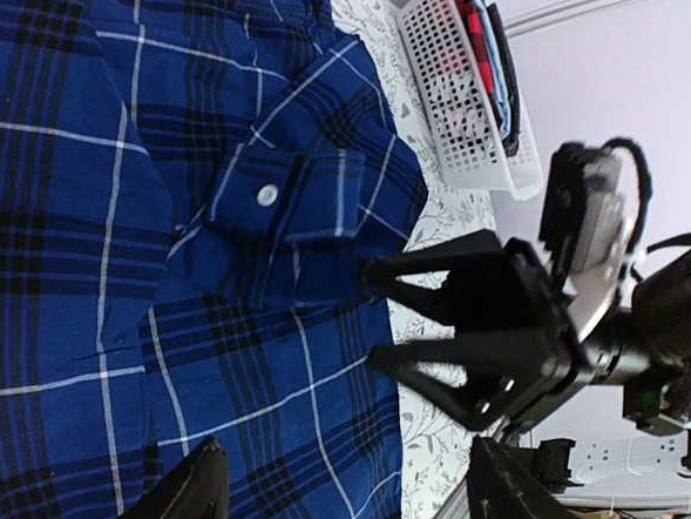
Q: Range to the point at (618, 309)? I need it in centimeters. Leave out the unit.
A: 19.3
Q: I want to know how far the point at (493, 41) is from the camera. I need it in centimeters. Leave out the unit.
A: 41.0
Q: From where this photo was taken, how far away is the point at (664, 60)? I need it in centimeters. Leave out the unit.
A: 49.9
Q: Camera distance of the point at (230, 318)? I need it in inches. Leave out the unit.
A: 9.7
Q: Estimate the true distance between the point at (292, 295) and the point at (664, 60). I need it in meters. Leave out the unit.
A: 0.758
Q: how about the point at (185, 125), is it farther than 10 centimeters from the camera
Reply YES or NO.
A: YES
